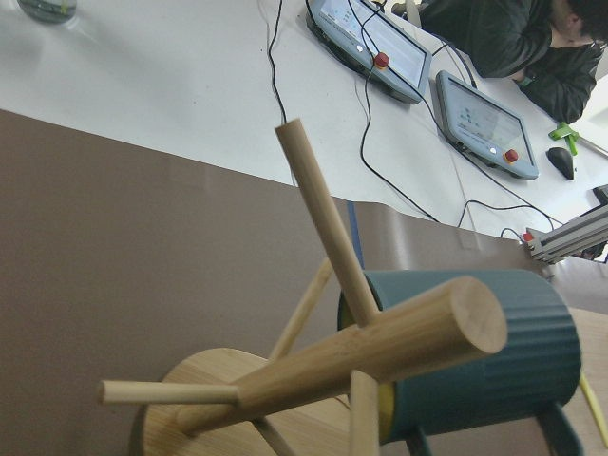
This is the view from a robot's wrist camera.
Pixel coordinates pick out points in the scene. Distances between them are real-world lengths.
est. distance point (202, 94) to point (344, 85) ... 0.319 meters.
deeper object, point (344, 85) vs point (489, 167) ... Point (489, 167).
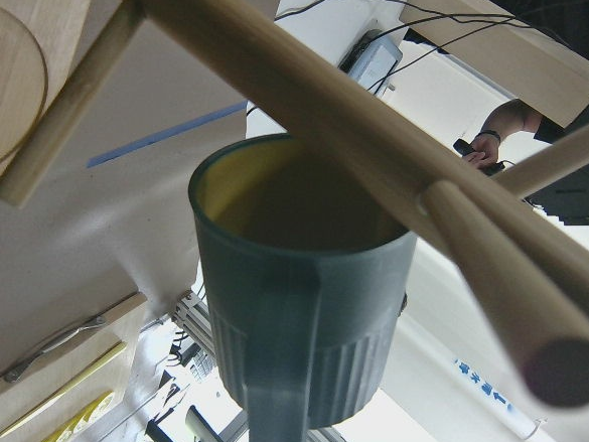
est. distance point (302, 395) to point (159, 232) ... 0.454 meters.
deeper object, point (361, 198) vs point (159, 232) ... Point (159, 232).
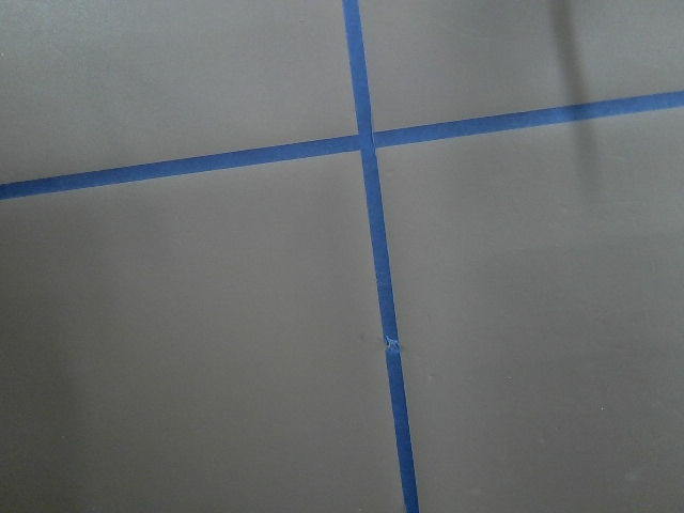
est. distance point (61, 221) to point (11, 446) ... 0.164 meters.
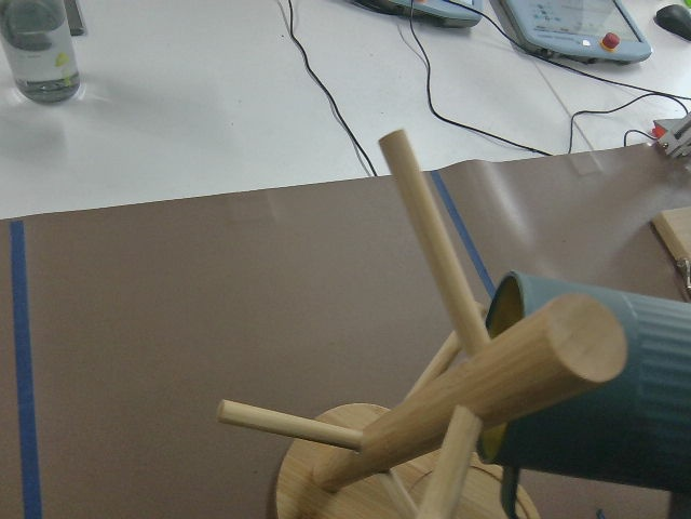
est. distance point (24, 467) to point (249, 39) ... 0.630 meters.
